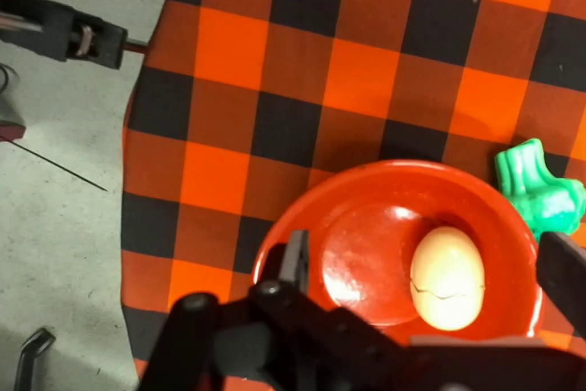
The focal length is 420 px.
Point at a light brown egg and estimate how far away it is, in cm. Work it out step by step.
Location: (448, 277)
Edge pixels: (410, 278), (484, 278)
Span in the image = 484 - 410 = 74 px
Actual span ≈ 4.3 cm
Depth = focal length · actual span / span in the image = 420 · 4.3 / 74 = 24.4 cm
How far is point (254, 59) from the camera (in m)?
0.256
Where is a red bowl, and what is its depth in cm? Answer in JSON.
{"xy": [360, 249], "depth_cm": 28.3}
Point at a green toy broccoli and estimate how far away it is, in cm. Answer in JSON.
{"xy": [547, 201], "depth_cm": 22.7}
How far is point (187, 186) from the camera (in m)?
0.273
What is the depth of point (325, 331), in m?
0.091
